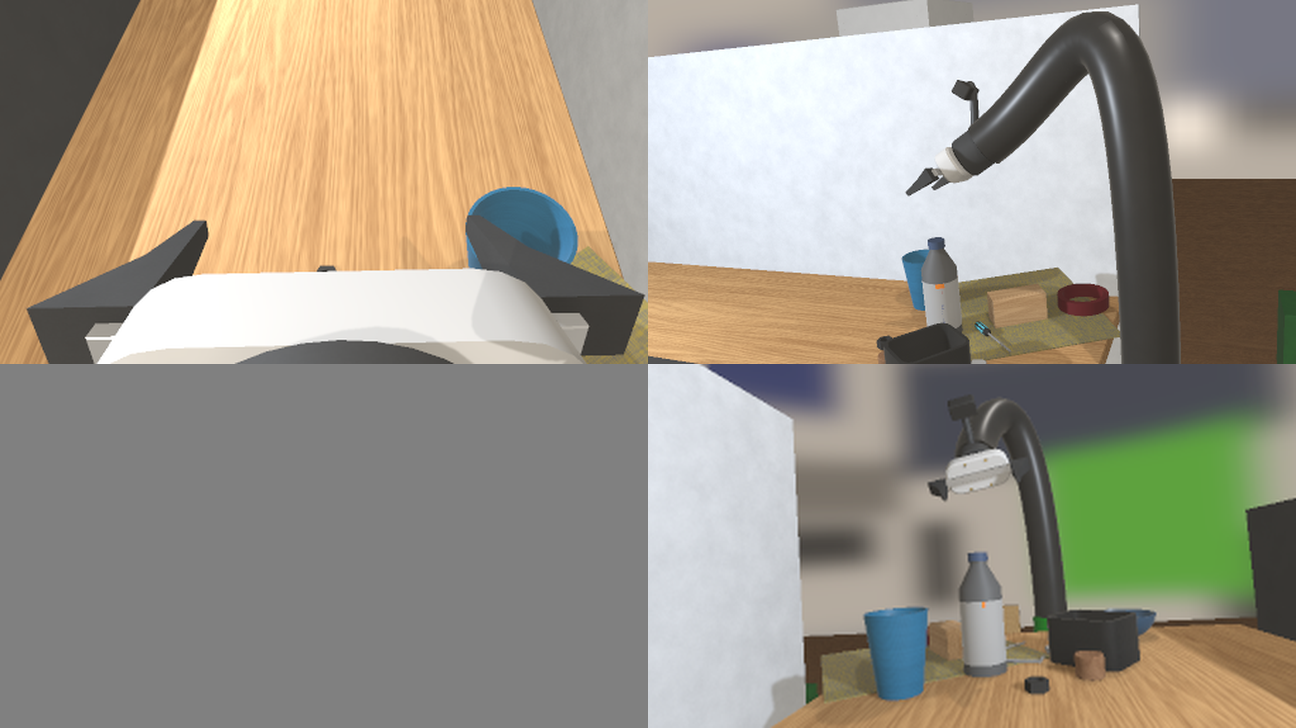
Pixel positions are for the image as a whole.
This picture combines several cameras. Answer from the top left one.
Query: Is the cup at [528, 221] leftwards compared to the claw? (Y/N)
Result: N
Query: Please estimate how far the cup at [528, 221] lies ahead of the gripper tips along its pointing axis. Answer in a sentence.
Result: Only counting the approach direction, the cup at [528, 221] is forward of the fingertip plane by 17.1 centimetres.
